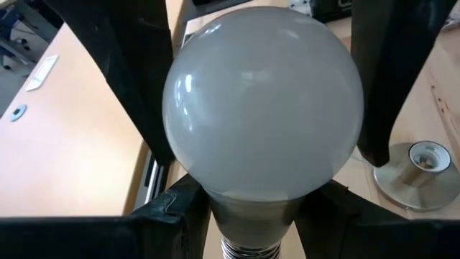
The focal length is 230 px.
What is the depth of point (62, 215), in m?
0.53
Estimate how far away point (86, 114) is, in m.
0.71
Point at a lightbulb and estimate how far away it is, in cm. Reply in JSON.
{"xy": [262, 97], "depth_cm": 5.9}
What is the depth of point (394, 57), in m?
0.06
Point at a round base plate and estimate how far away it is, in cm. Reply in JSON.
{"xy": [427, 198], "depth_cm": 31.7}
